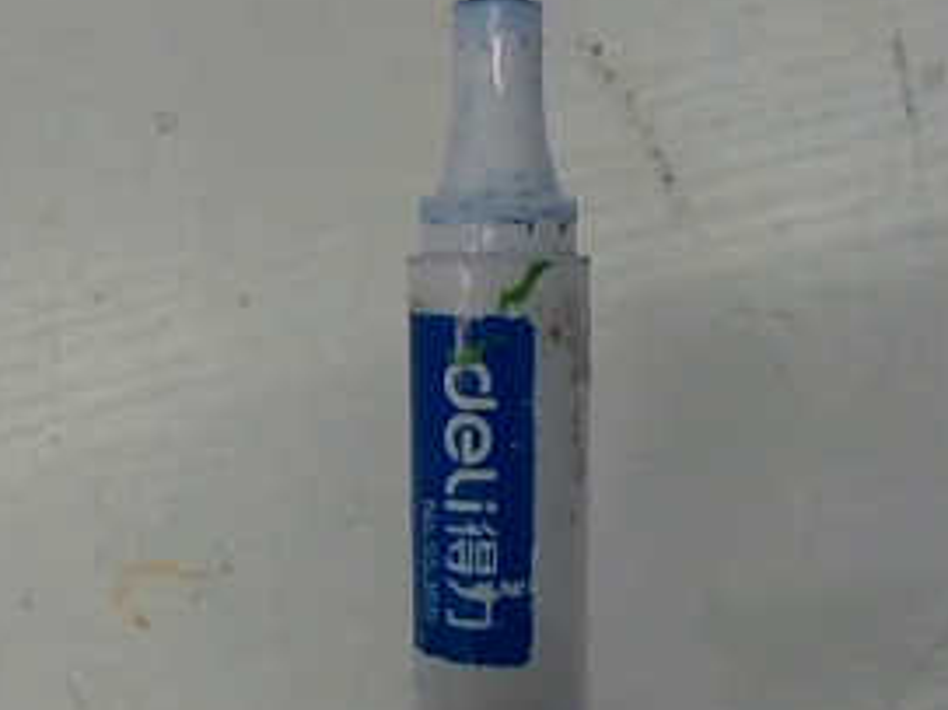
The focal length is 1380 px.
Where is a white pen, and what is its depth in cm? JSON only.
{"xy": [498, 278], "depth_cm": 10.3}
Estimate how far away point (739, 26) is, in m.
0.194
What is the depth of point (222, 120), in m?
0.207
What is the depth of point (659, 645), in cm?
21.1
